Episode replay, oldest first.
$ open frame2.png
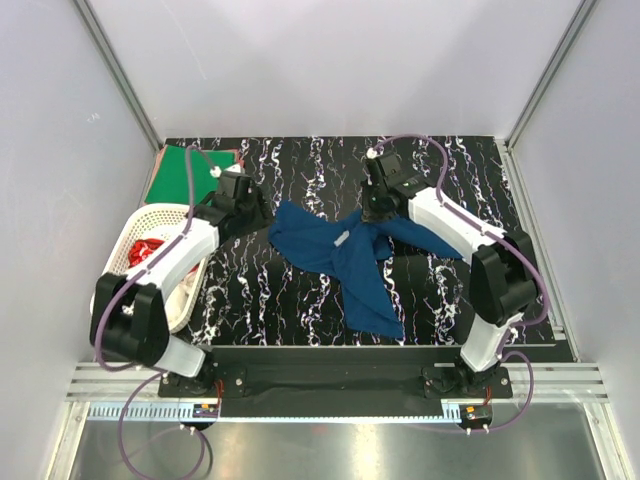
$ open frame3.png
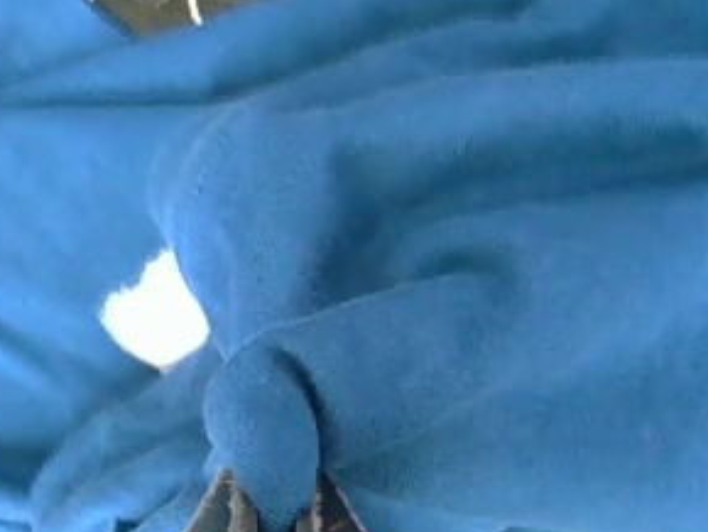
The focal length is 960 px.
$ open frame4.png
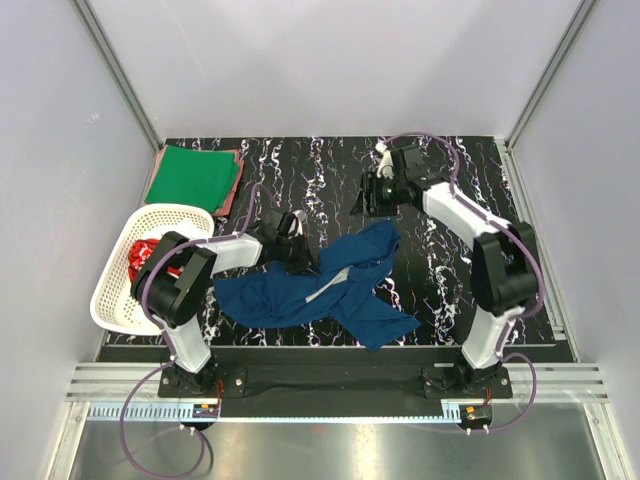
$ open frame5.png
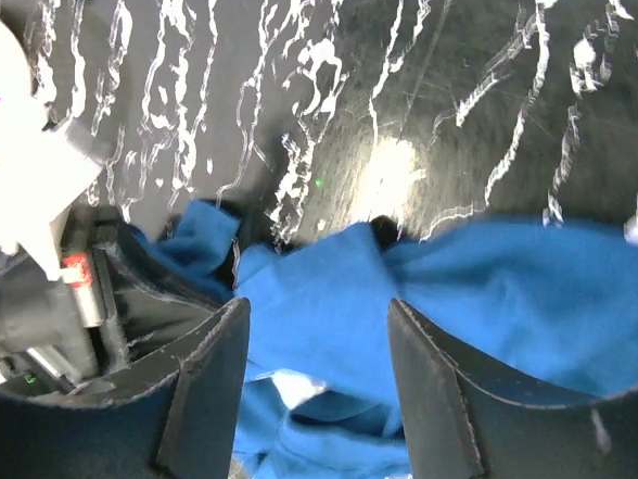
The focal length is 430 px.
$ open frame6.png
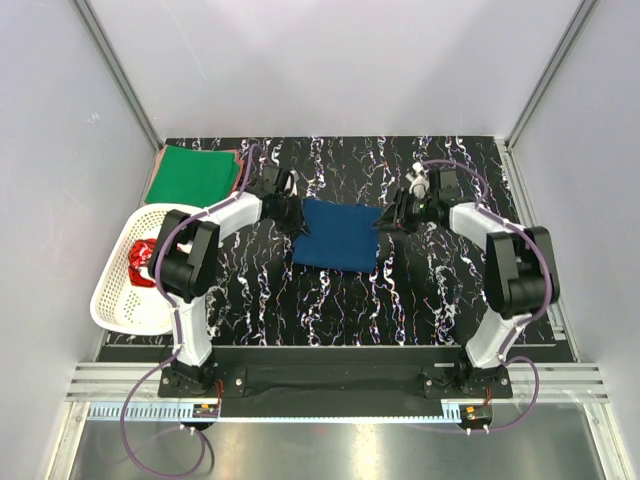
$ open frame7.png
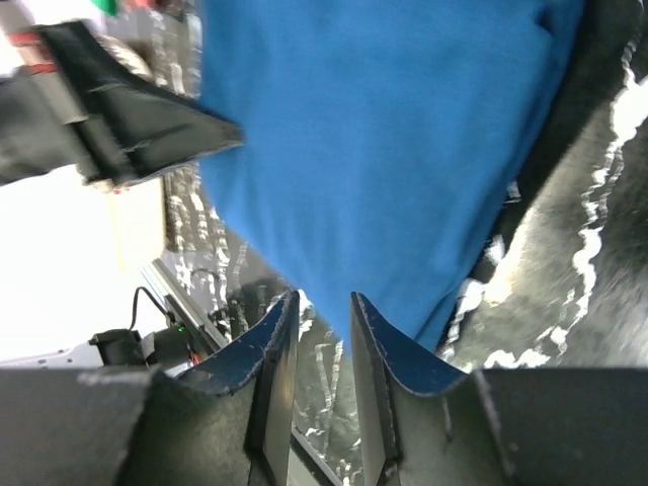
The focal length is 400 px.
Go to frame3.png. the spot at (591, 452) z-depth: 17.5 centimeters.
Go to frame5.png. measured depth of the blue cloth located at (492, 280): 20.3 centimeters.
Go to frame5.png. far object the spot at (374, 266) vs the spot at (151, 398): The spot at (374, 266).
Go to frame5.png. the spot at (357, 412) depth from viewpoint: 25.3 centimeters.
